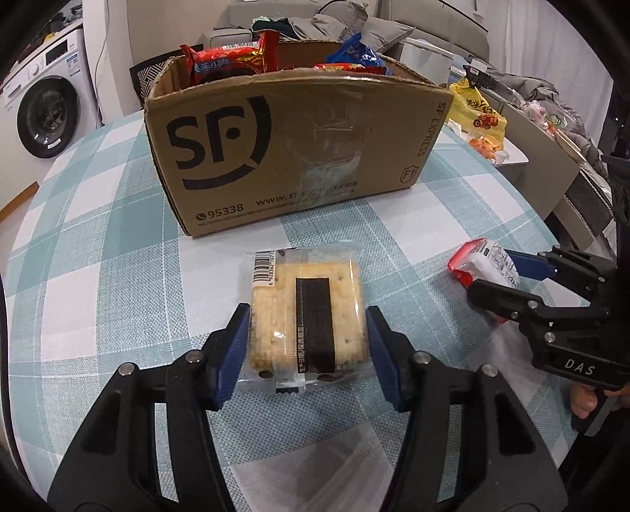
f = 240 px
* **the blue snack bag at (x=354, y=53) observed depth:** 17.4 cm
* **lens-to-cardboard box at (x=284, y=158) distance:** 15.6 cm
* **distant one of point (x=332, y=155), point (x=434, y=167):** point (x=434, y=167)
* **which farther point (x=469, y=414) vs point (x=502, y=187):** point (x=502, y=187)
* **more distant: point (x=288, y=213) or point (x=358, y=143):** point (x=288, y=213)
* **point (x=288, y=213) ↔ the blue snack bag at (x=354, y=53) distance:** 17.0 cm
